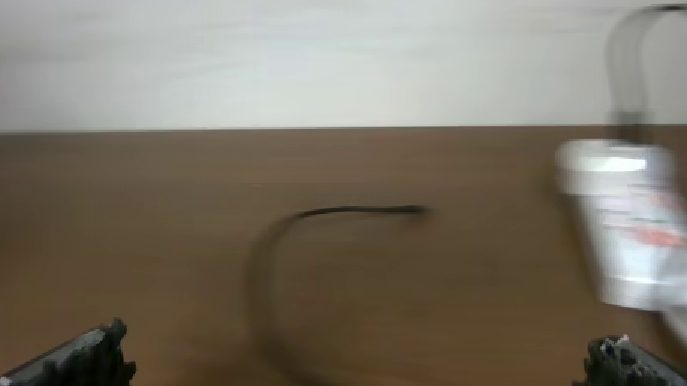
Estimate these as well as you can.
Measured in 3D, the distance from point (136, 204) to point (60, 219) is 3.2 inches.
The 3D distance between point (292, 186) and point (407, 193) comes to 5.0 inches.
From the viewpoint of this photo, point (136, 204) is 21.3 inches away.
In this image, the depth of point (615, 316) is roughly 12.5 inches.
From where the picture was taken, point (292, 186) is about 20.9 inches away.
